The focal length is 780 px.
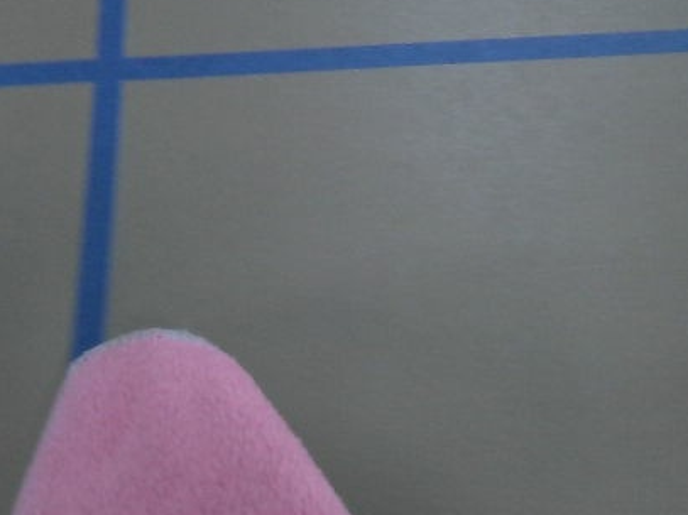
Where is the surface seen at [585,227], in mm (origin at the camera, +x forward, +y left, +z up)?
(267, -82, 10)

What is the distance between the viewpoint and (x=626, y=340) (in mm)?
253

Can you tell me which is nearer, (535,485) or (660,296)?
(535,485)

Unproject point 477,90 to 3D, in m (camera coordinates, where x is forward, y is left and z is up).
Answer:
(0.284, -0.048, 0.061)

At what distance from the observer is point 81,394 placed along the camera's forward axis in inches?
9.10

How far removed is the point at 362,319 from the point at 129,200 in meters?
0.087

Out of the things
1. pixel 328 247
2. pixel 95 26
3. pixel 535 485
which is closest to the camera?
pixel 535 485

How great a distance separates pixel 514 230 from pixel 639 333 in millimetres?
52

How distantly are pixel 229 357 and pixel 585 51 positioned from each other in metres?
0.174

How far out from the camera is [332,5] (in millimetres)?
293

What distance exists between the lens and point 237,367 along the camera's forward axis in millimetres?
240

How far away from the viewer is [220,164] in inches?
10.47

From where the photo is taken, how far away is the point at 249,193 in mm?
263

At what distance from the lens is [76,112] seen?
269 mm

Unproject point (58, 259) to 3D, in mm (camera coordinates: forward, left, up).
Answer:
(250, 92, -1)

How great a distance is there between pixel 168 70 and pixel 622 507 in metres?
0.209

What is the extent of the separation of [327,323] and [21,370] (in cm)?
9.4

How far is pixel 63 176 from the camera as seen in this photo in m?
0.260

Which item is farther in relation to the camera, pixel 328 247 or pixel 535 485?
pixel 328 247

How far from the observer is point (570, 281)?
0.851 ft

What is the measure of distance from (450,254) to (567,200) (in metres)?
0.047

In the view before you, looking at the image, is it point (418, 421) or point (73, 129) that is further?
point (73, 129)

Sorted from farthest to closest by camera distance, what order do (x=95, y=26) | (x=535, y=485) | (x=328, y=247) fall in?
(x=95, y=26)
(x=328, y=247)
(x=535, y=485)
